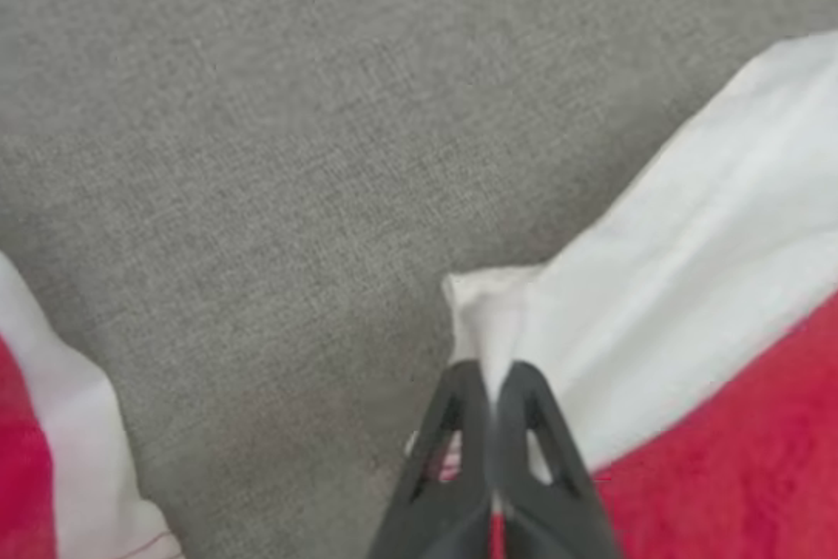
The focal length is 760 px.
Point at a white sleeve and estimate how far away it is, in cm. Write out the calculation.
Location: (760, 203)
Edges: (676, 132), (811, 313)
Size in the image = √((811 - 676)² + (313 - 132)²) = 226 px
True size ≈ 4.4 cm
Distance = focal length · true size / size in the image = 760 · 4.4 / 226 = 14.8 cm
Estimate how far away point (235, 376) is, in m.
0.178
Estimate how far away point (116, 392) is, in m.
0.175
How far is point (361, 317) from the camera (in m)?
0.183
